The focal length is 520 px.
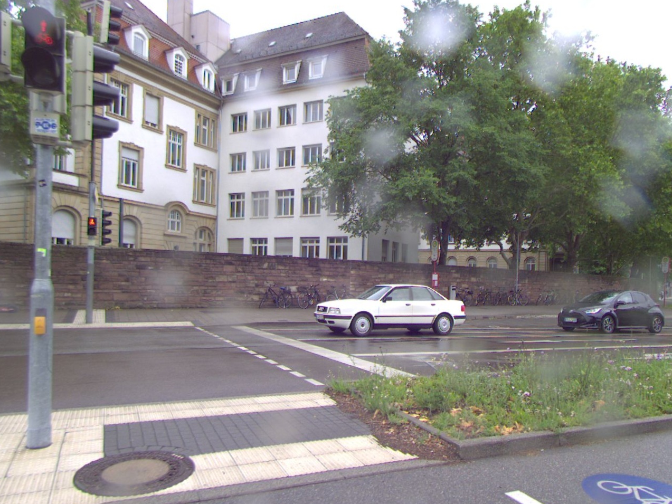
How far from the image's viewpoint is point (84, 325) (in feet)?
47.3

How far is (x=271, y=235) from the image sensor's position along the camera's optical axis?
39.9 metres

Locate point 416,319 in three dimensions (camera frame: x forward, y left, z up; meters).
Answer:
(14.46, -2.25, -1.82)

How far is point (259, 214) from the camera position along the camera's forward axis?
40425 millimetres

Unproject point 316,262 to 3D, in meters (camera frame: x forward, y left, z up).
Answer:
(24.65, 0.94, -0.50)

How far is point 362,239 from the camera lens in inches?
1423

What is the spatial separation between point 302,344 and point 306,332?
2.33m

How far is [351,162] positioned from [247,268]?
724 cm

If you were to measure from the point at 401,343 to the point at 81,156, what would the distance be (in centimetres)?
2658

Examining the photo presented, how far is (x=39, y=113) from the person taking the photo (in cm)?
398

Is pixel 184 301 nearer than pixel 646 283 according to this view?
Yes

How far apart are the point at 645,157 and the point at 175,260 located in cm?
2665

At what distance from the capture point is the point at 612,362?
7.16 meters

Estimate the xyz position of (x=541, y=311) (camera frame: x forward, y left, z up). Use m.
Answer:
(26.20, -10.41, -2.88)

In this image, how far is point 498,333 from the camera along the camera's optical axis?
13723mm

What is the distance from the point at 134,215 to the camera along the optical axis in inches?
1409

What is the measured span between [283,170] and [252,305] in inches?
764

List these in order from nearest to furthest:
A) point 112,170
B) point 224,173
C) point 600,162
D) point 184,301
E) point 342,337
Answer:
point 342,337
point 184,301
point 600,162
point 112,170
point 224,173

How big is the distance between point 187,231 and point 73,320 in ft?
81.9

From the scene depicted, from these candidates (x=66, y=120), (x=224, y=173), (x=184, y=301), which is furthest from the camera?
(x=224, y=173)

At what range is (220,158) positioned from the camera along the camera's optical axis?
4246 centimetres

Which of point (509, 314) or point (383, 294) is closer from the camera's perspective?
point (383, 294)

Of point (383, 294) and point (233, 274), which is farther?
point (233, 274)
